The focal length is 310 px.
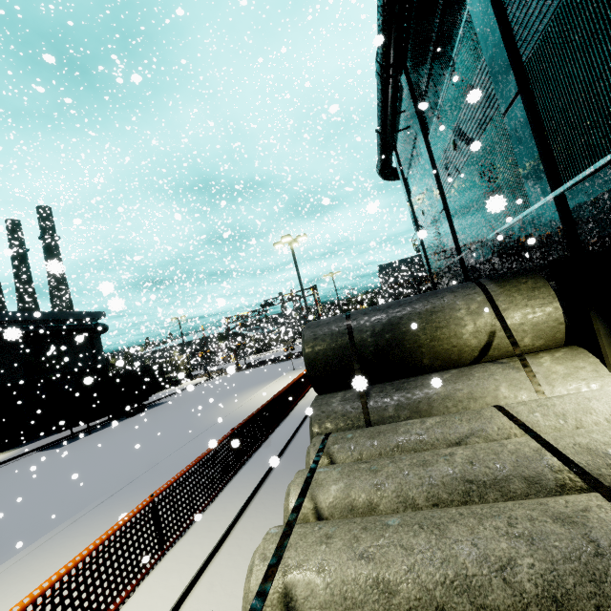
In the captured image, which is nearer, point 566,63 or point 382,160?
point 566,63

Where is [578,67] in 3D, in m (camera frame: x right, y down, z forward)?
(4.82, -4.22, 5.41)

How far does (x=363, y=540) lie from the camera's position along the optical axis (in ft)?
7.92

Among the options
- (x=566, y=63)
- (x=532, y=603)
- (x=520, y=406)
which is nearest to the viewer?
(x=532, y=603)

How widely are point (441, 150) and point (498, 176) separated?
524 centimetres

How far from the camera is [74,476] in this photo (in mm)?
7664

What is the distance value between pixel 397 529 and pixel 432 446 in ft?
6.20

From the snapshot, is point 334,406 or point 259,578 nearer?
point 259,578

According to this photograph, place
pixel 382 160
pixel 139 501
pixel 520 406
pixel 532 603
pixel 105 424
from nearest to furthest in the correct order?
pixel 532 603 < pixel 520 406 < pixel 139 501 < pixel 382 160 < pixel 105 424

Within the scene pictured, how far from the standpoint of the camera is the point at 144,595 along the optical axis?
15.7ft

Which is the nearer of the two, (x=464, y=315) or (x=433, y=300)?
(x=464, y=315)

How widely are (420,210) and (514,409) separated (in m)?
18.9

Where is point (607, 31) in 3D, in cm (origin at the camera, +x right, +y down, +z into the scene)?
(466, -422, 471)

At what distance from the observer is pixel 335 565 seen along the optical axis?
7.59 ft

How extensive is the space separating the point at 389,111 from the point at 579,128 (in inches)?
475

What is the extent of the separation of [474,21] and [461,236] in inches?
306

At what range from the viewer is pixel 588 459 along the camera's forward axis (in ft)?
9.30

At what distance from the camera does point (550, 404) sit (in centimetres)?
400

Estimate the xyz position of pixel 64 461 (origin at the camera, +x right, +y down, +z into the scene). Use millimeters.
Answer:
(-12761, 8263, 16172)

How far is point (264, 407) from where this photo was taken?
444 inches

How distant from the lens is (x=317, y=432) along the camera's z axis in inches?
251

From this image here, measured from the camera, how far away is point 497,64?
289 inches

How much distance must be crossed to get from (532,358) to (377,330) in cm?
305
